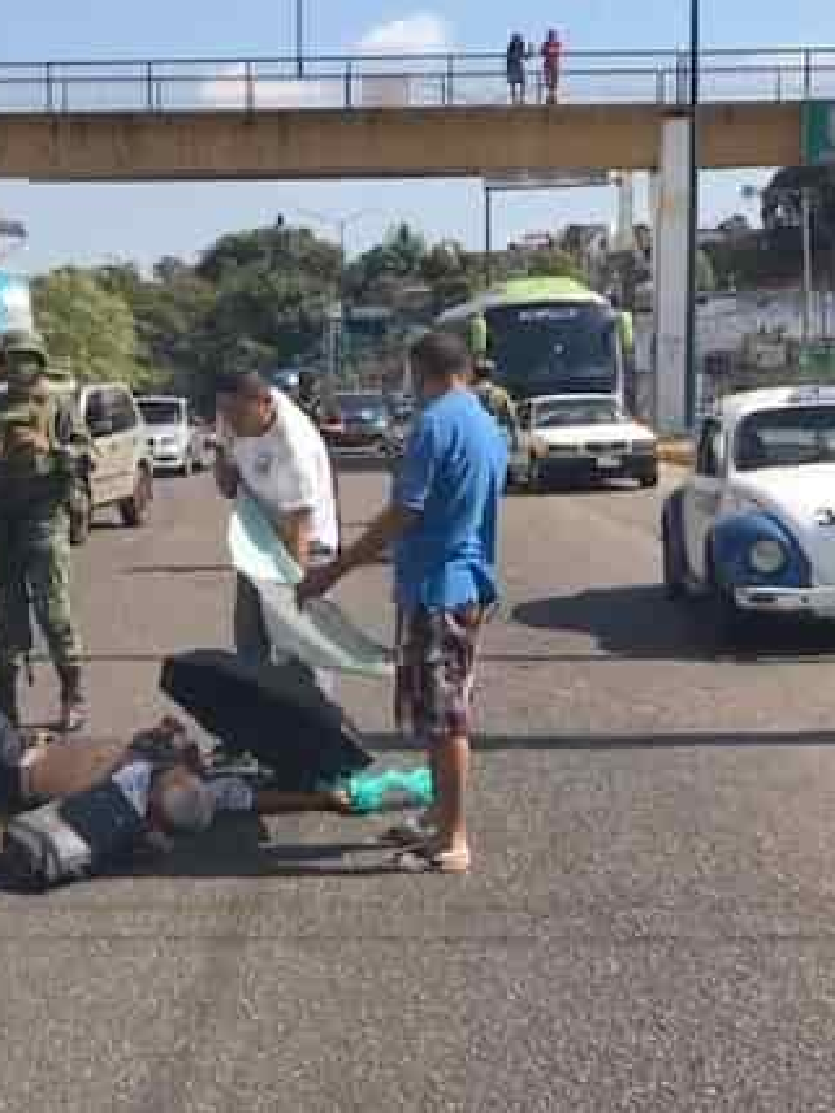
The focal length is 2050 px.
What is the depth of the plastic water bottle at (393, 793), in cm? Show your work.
Edges: (343, 794), (434, 784)
Actual size ≈ 35.0 cm
Size in the image = √((434 − 343)² + (794 − 784)²) = 92 px
Depth = focal length × actual size / size in the image = 2050 × 35.0 / 92 = 779.9 cm
